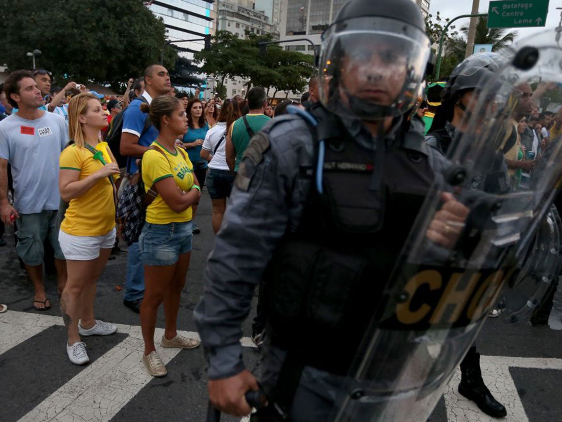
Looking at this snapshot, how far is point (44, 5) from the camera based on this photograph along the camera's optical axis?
98.4 feet

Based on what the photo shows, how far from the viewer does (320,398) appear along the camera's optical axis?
134 cm

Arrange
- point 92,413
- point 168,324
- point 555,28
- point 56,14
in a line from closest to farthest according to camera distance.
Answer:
1. point 555,28
2. point 92,413
3. point 168,324
4. point 56,14

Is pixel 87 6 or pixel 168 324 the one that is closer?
pixel 168 324

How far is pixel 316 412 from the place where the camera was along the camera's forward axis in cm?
134

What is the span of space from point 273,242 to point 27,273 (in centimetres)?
444

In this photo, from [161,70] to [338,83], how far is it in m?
3.94

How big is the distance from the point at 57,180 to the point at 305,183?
11.7 feet

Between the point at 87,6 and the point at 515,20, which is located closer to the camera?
the point at 515,20

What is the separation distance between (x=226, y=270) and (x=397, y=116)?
0.68 m

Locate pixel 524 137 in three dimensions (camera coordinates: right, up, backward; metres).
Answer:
(0.71, 0.22, -1.34)

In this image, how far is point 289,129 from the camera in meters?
1.31

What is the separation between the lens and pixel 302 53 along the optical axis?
53.6 meters

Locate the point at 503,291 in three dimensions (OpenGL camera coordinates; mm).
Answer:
(1074, -390, -2214)

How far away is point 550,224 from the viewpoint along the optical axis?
234cm

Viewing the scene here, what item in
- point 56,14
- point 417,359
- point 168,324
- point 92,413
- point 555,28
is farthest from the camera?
point 56,14

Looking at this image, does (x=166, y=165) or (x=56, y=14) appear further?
(x=56, y=14)

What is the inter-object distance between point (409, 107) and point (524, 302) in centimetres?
154

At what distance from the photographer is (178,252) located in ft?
10.2

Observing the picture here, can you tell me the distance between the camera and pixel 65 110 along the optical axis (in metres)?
6.89

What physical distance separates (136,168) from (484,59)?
10.5 feet

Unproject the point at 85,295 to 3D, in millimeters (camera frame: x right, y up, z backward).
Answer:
(-1538, -660, -3445)

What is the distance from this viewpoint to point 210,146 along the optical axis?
6.08 metres
